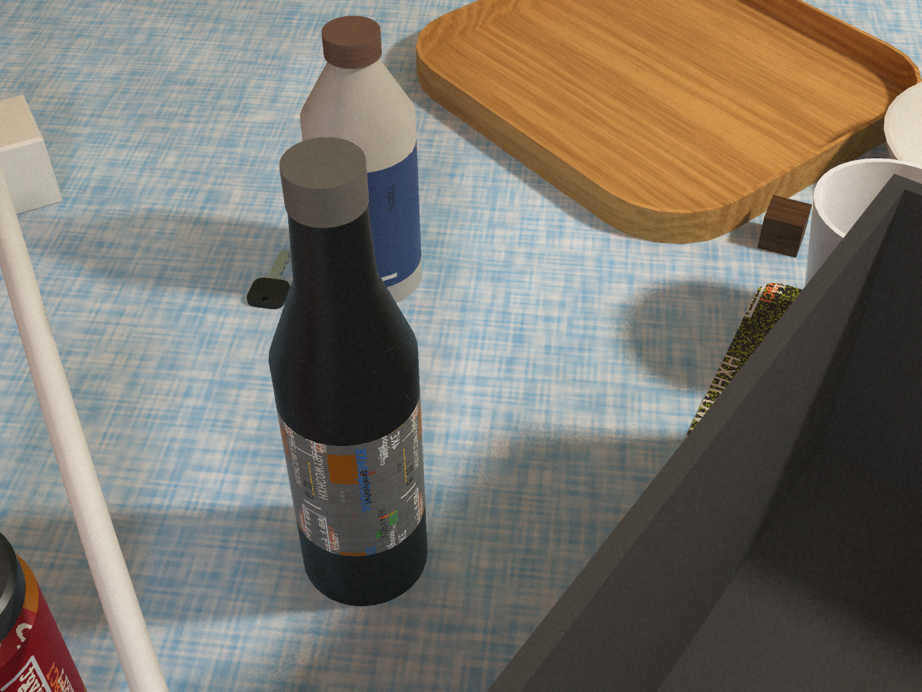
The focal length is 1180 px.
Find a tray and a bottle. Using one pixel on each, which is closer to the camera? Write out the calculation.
Tray: pixel (666, 101), depth: about 84.1 cm
Bottle: pixel (346, 388), depth: about 45.0 cm
Comparison: 45.0 < 84.1
Answer: bottle
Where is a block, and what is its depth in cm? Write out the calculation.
Pixel: (784, 226)
Opposite edges: (777, 252), (791, 199)
Span in pixels = sqrt((791 - 777)^2 + (252 - 199)^2) = 55 px
Physical span: about 3.3 cm
Depth = focal length * physical span / span in pixels = 1180 * 3.3 / 55 = 70.8 cm
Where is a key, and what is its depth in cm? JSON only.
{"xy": [270, 286], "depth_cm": 70.4}
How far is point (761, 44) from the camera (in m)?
0.90
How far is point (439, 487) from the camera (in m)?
0.60
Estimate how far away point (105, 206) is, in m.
0.77
